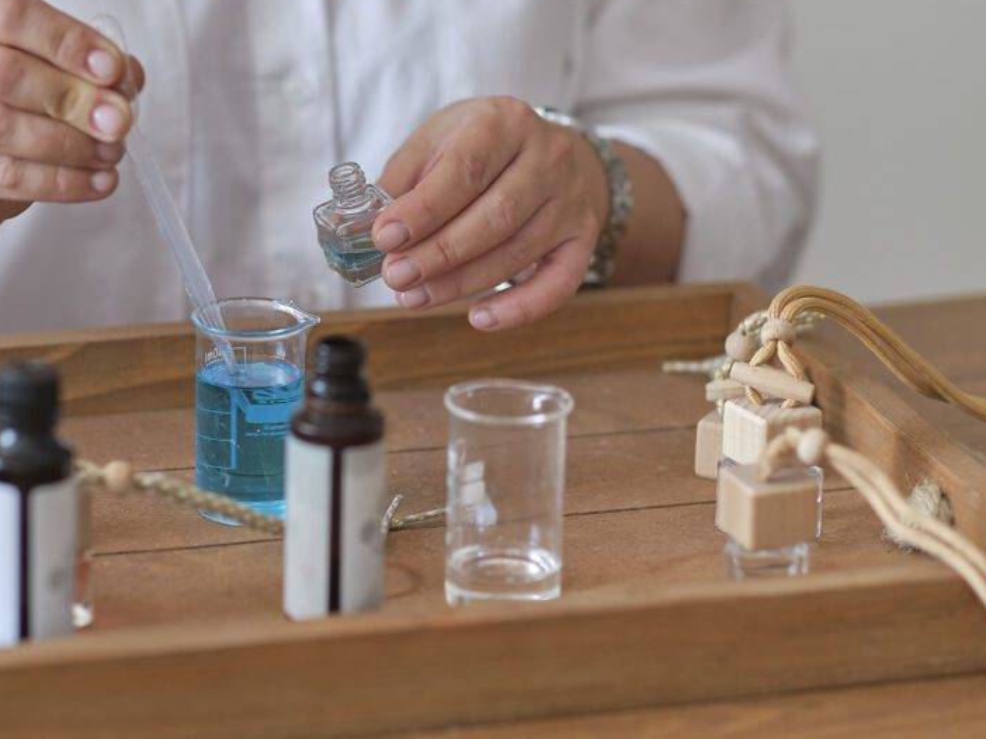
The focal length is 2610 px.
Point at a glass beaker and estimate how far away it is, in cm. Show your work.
Location: (247, 396)
Edges: (236, 523), (256, 299)
Size in pixels = √((256 − 236)² + (523 − 299)²) = 225 px
Real size ≈ 7.5 cm
Depth = focal length × real size / size in pixels = 2610 × 7.5 / 225 = 87.0 cm
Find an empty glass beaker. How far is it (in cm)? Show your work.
Location: (504, 492)
Edges: (499, 599), (510, 380)
Size in pixels = √((510 − 499)² + (599 − 380)²) = 219 px
Real size ≈ 6.8 cm
Depth = focal length × real size / size in pixels = 2610 × 6.8 / 219 = 81.0 cm
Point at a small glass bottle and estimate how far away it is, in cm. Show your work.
Location: (24, 514)
Edges: (21, 638), (27, 363)
Size in pixels = √((27 − 21)² + (638 − 363)²) = 275 px
Real size ≈ 7.7 cm
Depth = focal length × real size / size in pixels = 2610 × 7.7 / 275 = 73.1 cm
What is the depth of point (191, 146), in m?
1.150
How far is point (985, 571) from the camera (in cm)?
76.6
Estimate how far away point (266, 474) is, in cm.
86.8
